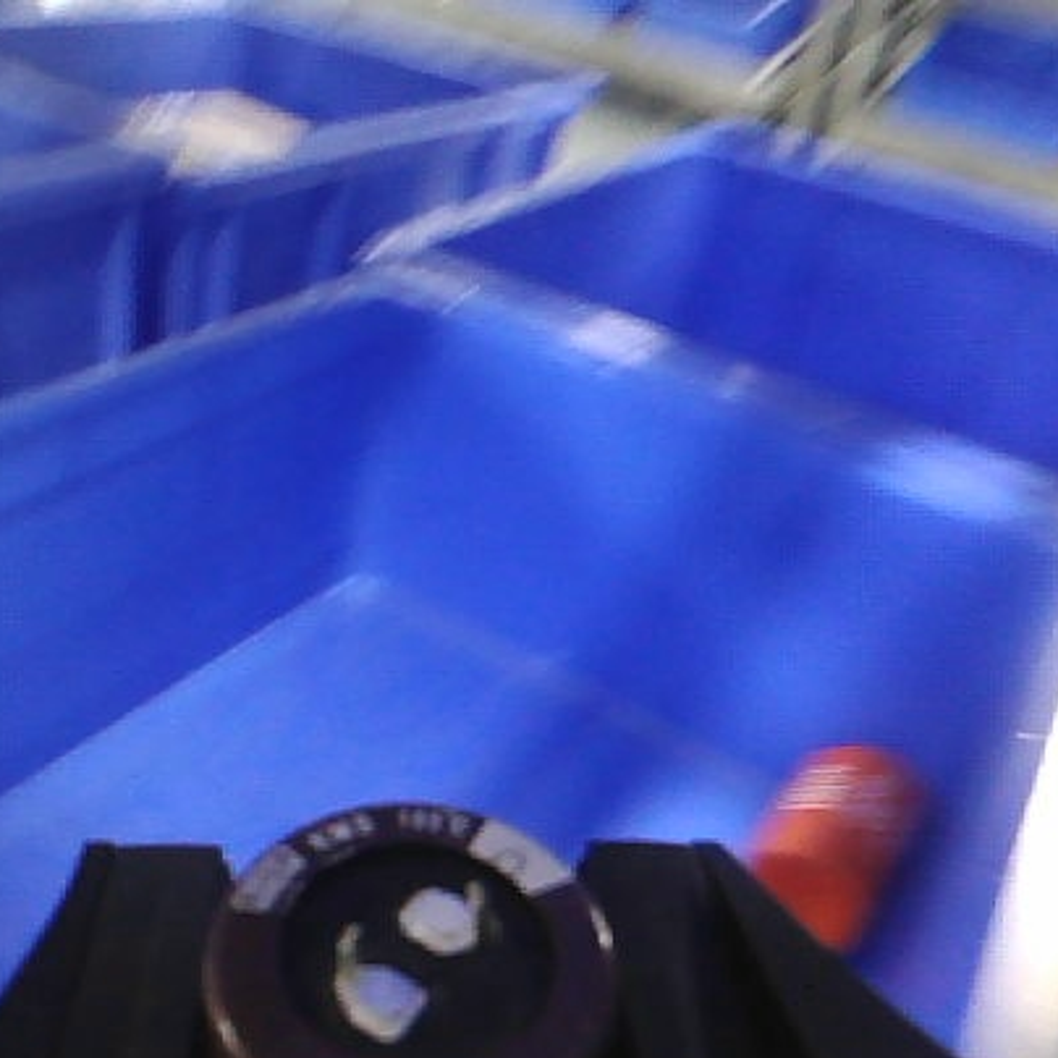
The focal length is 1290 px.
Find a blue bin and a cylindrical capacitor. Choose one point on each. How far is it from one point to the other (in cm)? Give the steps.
Blue bin: at (367, 543), depth ≈ 60.0 cm
Cylindrical capacitor: at (409, 993), depth ≈ 8.8 cm
Difference across the image ≈ 5.0 cm
Depth difference = 60.0 − 8.8 = 51.2 cm
Distance = √(difference across the image² + depth difference²) = √(5.0² + 51.2²) = 51.4 cm
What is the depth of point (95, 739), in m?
0.491
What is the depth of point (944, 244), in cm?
78.4
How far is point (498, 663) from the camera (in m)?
0.578
